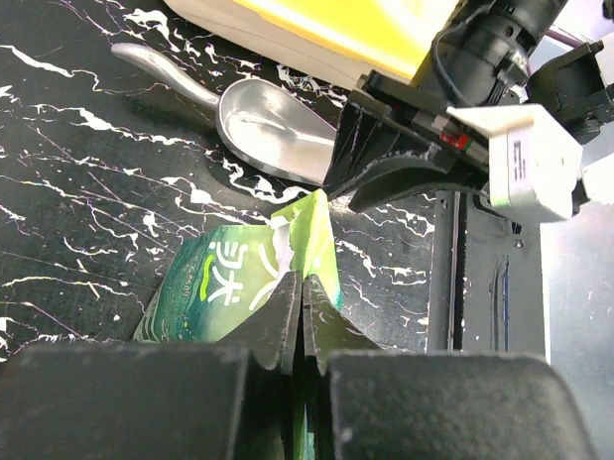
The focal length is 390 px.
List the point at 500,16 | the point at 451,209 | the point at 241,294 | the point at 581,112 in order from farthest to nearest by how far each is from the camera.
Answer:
the point at 451,209, the point at 581,112, the point at 500,16, the point at 241,294

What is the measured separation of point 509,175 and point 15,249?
333mm

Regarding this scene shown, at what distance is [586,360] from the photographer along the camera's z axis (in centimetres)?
46.7

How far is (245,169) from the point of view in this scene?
37.2 cm

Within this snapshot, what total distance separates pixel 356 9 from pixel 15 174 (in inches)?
12.57

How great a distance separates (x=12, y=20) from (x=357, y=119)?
30.9 centimetres

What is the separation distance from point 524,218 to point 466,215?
0.895 feet

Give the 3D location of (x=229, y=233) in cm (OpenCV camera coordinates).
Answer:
(-3.8, 0.2, 18.9)

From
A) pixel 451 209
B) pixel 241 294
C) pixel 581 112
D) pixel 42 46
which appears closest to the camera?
pixel 241 294

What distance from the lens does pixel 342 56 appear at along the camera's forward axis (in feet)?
1.209

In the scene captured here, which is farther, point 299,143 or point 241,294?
point 299,143

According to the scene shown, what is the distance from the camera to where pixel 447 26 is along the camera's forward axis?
9.44 inches

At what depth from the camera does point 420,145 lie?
23.1cm

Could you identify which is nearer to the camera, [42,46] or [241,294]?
[241,294]

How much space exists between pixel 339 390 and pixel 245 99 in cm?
35.1

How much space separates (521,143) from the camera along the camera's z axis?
18.3 cm

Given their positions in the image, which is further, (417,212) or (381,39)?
(417,212)

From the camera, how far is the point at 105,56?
13.84 inches

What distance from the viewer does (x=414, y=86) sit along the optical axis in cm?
25.0

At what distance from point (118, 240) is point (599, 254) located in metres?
0.602

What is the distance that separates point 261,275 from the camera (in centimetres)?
17.0

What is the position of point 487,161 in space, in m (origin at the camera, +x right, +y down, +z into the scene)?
(0.106, -0.041, 0.227)

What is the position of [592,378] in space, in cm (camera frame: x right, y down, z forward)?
(34.6, 18.0, 46.3)
